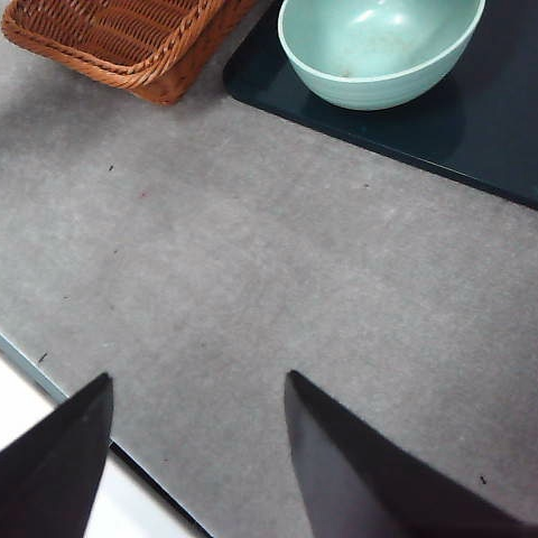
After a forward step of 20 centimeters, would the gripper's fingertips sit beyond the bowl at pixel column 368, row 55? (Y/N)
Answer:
N
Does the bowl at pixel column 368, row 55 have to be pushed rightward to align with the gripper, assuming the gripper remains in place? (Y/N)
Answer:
N
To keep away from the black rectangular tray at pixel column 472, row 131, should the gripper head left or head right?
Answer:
left
